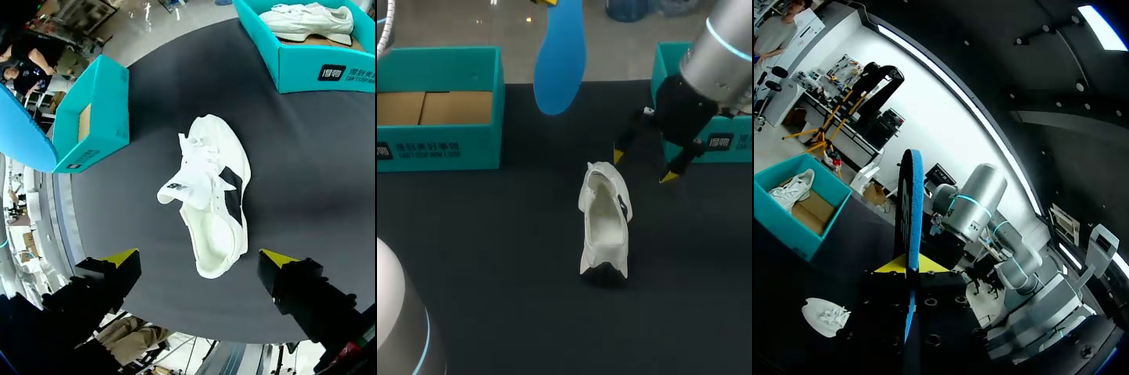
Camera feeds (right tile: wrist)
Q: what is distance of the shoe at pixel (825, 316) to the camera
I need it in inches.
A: Estimated at 9.1 in.
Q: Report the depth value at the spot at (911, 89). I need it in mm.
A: It's roughly 2649 mm from the lens.
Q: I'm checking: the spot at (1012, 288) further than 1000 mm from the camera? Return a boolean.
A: false
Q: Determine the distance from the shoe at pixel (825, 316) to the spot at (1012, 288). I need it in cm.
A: Best guess: 63.3 cm.
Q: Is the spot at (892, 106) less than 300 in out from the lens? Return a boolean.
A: true
